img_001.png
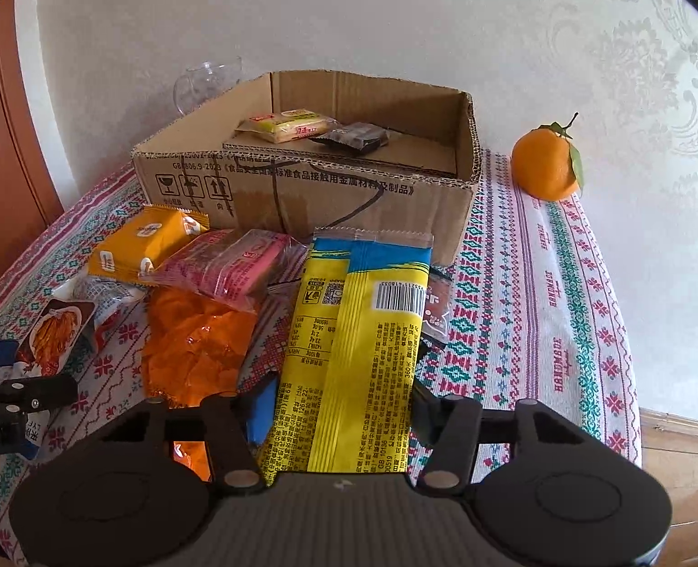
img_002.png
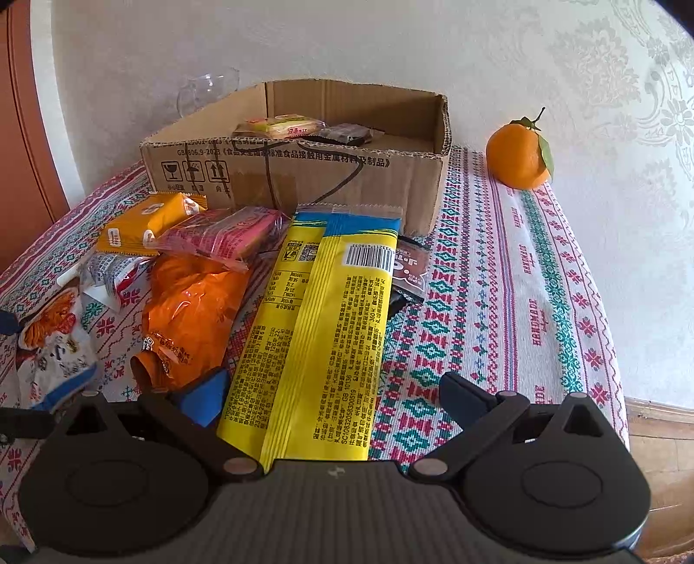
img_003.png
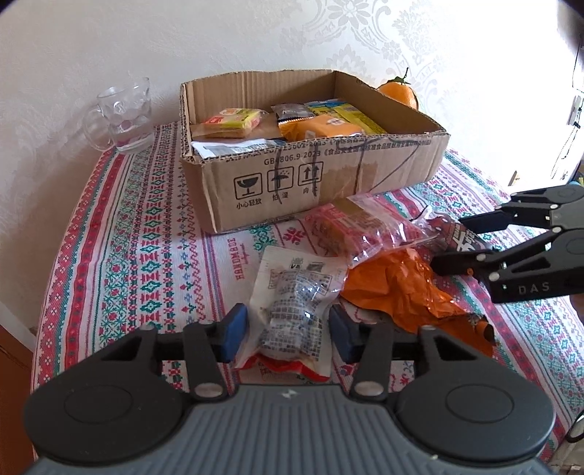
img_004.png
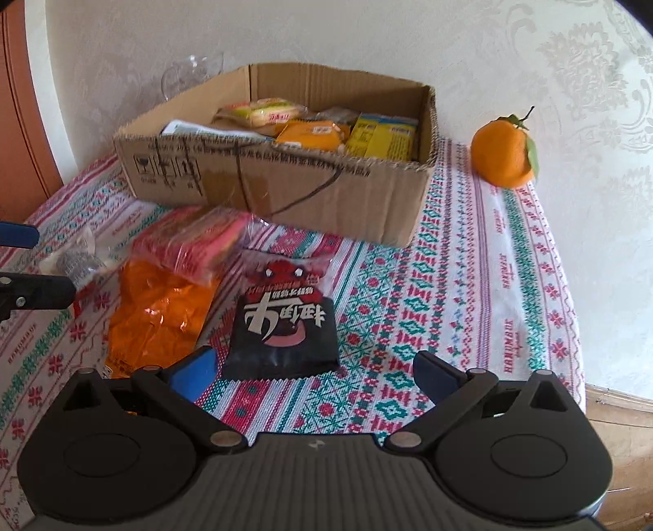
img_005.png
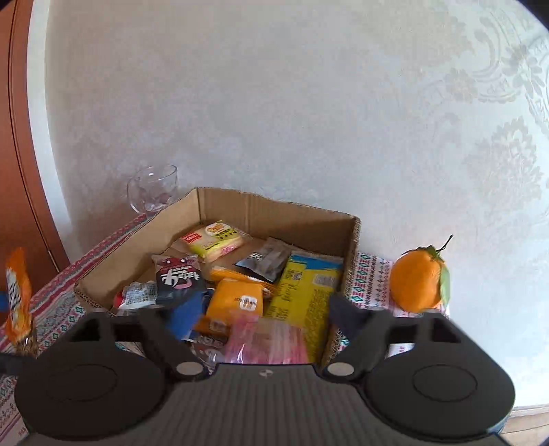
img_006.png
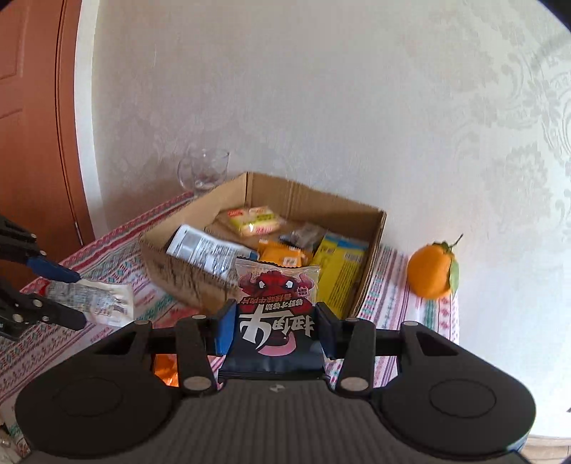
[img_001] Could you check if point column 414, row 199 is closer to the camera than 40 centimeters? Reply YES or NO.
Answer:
YES
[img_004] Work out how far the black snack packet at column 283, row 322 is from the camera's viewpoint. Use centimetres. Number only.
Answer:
15.2
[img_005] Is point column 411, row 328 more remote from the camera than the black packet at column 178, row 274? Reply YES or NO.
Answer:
NO
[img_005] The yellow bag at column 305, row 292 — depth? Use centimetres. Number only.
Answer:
27.6
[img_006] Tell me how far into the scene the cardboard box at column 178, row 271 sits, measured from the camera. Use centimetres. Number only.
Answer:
27.3
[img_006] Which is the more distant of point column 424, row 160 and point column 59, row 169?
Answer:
point column 59, row 169
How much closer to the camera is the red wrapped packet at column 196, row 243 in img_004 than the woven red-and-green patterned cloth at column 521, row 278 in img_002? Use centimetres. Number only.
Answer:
5.2
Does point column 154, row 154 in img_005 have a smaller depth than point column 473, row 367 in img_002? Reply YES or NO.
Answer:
NO
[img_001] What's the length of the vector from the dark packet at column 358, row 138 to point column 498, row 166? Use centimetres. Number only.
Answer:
19.2
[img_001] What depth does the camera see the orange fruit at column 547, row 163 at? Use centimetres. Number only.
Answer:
29.8
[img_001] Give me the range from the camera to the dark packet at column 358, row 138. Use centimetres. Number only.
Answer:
31.0
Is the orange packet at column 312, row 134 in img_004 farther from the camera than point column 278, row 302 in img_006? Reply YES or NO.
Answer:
YES
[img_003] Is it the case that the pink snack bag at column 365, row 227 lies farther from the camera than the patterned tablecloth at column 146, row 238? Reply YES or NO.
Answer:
NO
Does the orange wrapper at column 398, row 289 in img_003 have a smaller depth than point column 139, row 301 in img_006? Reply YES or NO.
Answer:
YES
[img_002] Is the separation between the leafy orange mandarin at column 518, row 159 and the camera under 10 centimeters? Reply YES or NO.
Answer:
NO
